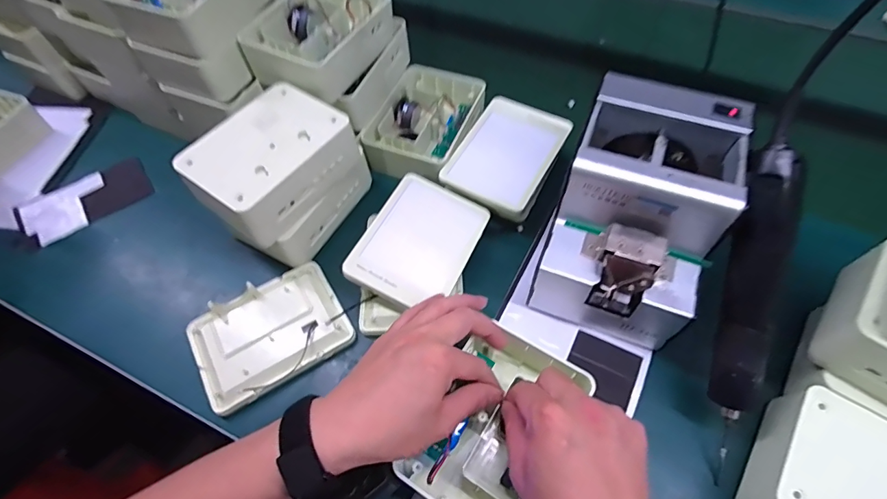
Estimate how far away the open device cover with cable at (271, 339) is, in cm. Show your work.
Endpoints: (199, 371), (335, 294)
Real span ~ 14.8 cm
Span in pixels = sqrt((335 - 199)**2 + (371 - 294)**2) = 156 px
Focal length ~ 450 px
Distance from the camera = focal length * real span / span in pixels = 450 * 14.8 / 156 = 42.7 cm
